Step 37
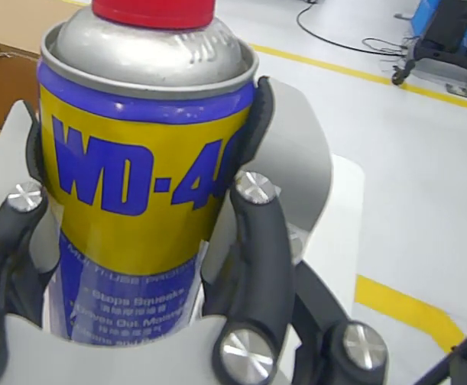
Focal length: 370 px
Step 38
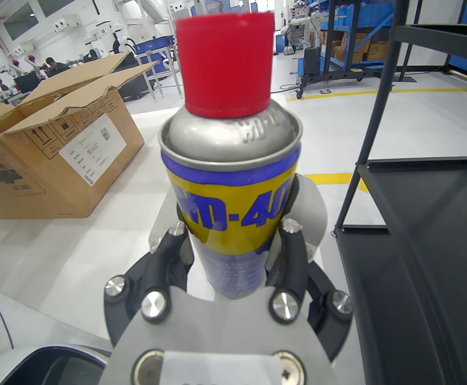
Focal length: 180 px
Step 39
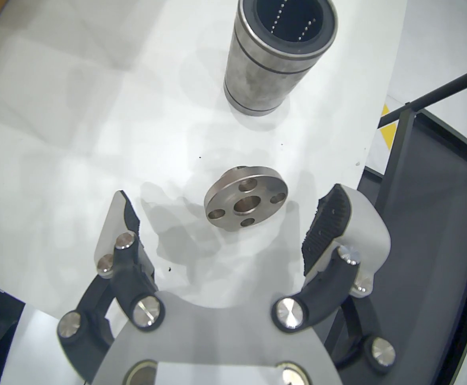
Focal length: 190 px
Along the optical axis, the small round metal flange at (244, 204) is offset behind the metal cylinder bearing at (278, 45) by 3.5 centimetres.
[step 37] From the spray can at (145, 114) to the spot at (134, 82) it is 0.8 centimetres.
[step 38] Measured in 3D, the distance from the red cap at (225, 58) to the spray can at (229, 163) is 3.2 centimetres.
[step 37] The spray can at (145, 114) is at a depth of 7.9 centimetres.
